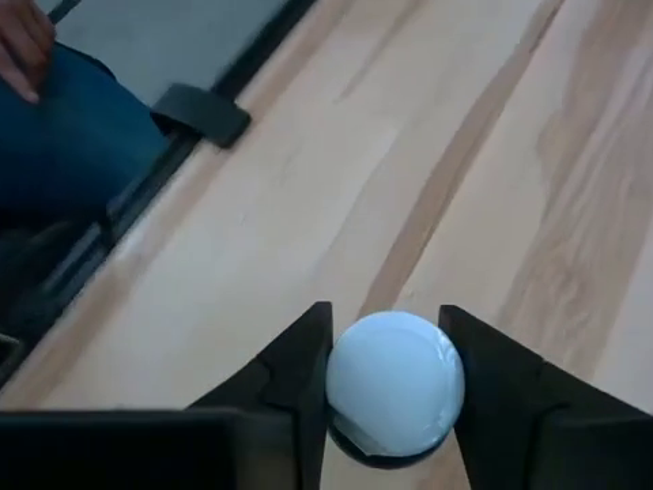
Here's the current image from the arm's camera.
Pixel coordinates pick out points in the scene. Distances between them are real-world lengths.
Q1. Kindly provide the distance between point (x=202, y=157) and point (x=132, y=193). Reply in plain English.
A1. Going straight from point (x=202, y=157) to point (x=132, y=193) covers 4.4 cm.

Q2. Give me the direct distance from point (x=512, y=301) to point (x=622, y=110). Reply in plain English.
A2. A string stretched from point (x=512, y=301) to point (x=622, y=110) would measure 13.0 cm.

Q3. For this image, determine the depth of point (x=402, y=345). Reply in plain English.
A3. From the look of it, point (x=402, y=345) is 8.5 cm from the camera.

